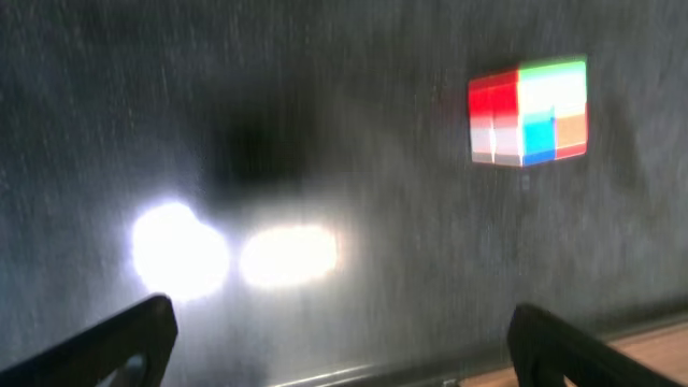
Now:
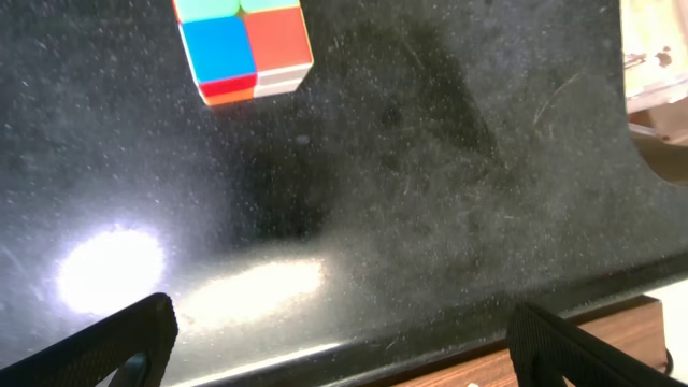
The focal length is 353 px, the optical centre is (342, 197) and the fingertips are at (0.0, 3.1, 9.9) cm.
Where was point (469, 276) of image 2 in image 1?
[616, 283]
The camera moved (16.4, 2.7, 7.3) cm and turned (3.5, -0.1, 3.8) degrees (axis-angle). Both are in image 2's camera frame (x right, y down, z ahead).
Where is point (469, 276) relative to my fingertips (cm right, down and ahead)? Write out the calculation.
In image 1: (616, 283)
Lens distortion: small
Corrected for the turn = (616, 283) rotated by (-3.5, 0.1, -3.8) degrees = (627, 287)
Shift in x = 627 - 469 = 158 px
Pixels from centre = 627 - 342 = 285 px
Depth = (focal length × move right - pixels from centre × move ahead) / shift = (353 × 16.4 - 285 × 7.3) / 158 = (5789.2 - 2080.5) / 158 = 3708.7 / 158 = 23.5 cm
Right of the camera = (x - centre x) × depth / focal length = (469 - 342) × 23.5 / 353 = 8.5 cm
Down from the camera = (y - centre y) × depth / focal length = (276 - 197) × 23.5 / 353 = 5.3 cm
From the fingertips = (right, down, depth) - fingertips = (8.5, 5.3, 23.5) - (0.0, 3.1, 9.9) = (8.5, 2.2, 13.6) cm
Between the fingers? no
